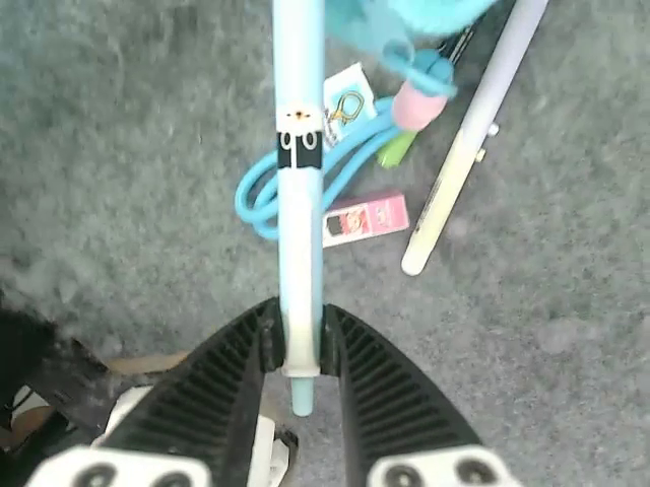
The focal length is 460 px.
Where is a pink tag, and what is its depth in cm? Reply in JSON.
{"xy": [366, 215], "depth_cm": 20.8}
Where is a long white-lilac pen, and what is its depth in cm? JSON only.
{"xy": [467, 152], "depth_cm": 20.6}
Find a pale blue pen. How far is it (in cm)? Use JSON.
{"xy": [300, 203], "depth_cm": 11.8}
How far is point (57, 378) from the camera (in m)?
0.236
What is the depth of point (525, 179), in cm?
22.1
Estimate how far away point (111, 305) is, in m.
0.236
